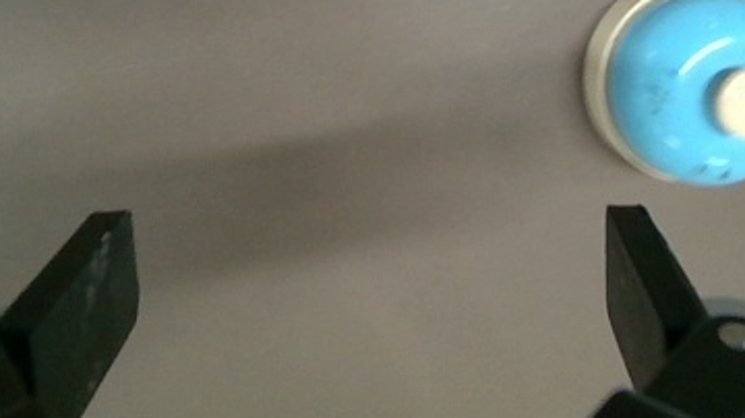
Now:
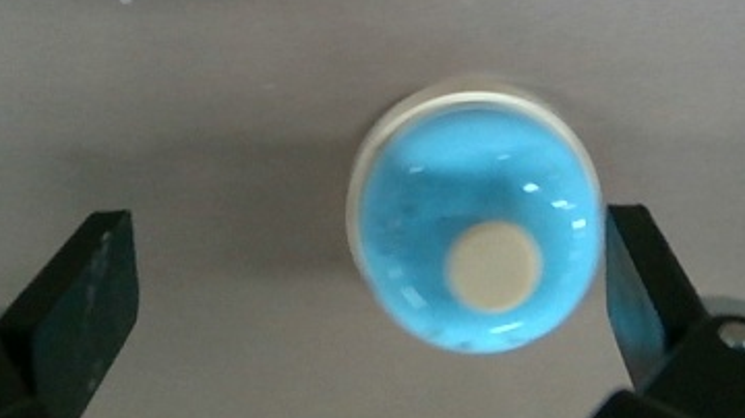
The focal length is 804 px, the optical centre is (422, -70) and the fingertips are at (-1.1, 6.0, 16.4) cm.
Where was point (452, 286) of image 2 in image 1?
[723, 124]
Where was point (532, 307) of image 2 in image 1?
out of view
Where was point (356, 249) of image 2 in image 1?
[608, 129]
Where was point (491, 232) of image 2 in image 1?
[743, 76]
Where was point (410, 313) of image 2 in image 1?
[679, 159]
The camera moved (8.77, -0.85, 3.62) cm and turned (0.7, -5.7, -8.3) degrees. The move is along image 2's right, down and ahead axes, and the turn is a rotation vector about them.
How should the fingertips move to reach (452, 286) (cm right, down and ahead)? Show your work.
In image 1: (723, 124)
Lens distortion: small
Without the rotation = (723, 124) rotated by (-0.7, 5.7, 8.3) degrees = (785, 192)
Disparity in x = 785 - 452 = 333 px
Pixels from centre = 785 - 422 = 363 px
Depth = (focal length · move right - pixels from centre · move ahead) / disparity = (804 · 8.77 - 363 · 3.62) / 333 = (7051.08 - 1314.06) / 333 = 5737.02 / 333 = 17.2 cm
Right of the camera = (x - centre x) · depth / focal length = (452 - 422) · 17.2 / 804 = 0.6 cm
Down from the camera = (y - centre y) · depth / focal length = (286 - (-70)) · 17.2 / 804 = 7.6 cm
From the fingertips = (right, down, depth) - fingertips = (0.6, 7.6, 17.2) - (-1.1, 6.0, 16.4) = (1.7, 1.6, 0.8) cm
Between the fingers? no
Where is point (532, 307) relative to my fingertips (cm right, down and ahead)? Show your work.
In image 1: out of view, so can't triangulate
Depth by eye ≈ 18.1 cm
Right of the camera = (x - centre x) · depth / focal length = (532 - 422) · 18.1 / 804 = 2.5 cm
Down from the camera = (y - centre y) · depth / focal length = (307 - (-70)) · 18.1 / 804 = 8.5 cm
From the fingertips = (right, down, depth) - fingertips = (2.5, 8.5, 18.1) - (-1.1, 6.0, 16.4) = (3.6, 2.5, 1.7) cm
Between the fingers? no
